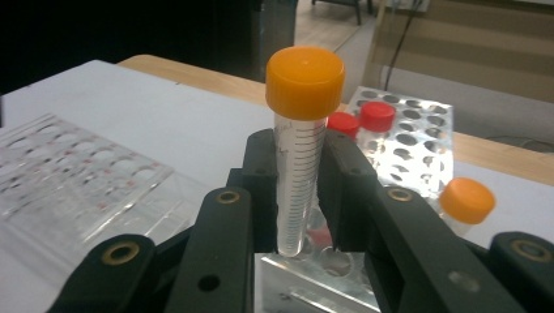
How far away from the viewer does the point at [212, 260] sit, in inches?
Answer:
2.1
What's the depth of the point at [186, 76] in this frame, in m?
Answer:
0.540
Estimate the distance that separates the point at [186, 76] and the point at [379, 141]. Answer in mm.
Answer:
454
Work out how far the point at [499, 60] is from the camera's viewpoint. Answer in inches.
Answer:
46.7
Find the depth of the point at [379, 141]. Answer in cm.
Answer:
18.1
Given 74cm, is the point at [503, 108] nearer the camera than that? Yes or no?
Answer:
no
